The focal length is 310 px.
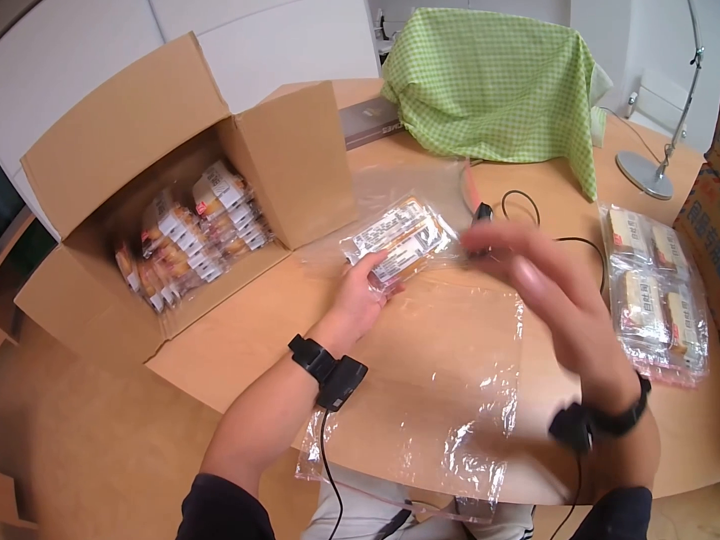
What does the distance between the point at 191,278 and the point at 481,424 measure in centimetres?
52.5

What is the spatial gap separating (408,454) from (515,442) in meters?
0.135

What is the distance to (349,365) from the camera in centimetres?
35.9

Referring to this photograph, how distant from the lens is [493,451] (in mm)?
302

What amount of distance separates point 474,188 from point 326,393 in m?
0.459

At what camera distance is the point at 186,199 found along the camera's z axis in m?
0.483

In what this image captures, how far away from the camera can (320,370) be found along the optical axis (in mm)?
362

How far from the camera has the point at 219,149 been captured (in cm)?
50.4

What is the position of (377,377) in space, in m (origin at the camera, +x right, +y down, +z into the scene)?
(0.024, 0.146, 0.403)

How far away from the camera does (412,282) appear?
18.40 inches

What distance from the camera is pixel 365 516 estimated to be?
44.9 centimetres

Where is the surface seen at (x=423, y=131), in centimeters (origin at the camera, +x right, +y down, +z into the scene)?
(15.2, -32.7, 66.9)

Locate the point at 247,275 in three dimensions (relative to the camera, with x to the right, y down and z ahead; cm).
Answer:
(-20.0, 1.0, 52.5)

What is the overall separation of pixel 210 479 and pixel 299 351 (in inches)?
7.65

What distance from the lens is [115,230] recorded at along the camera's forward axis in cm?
43.5

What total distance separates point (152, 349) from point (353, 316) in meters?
0.370

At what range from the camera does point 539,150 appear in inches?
23.24
